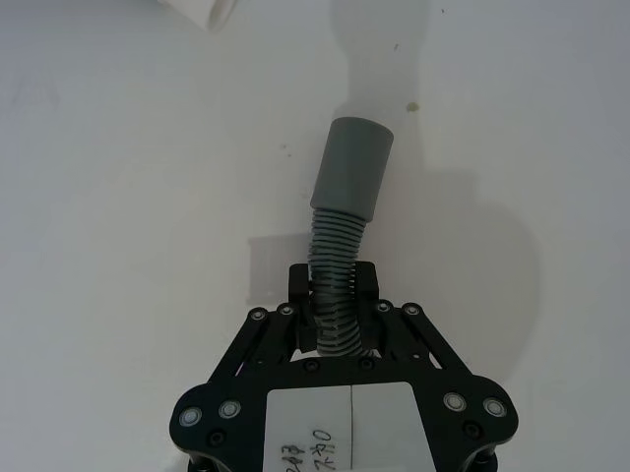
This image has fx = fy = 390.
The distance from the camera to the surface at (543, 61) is 156 millimeters.
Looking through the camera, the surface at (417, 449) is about 92 millimeters away.
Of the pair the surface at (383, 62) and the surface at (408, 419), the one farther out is the surface at (383, 62).
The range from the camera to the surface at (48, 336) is 173 millimeters.
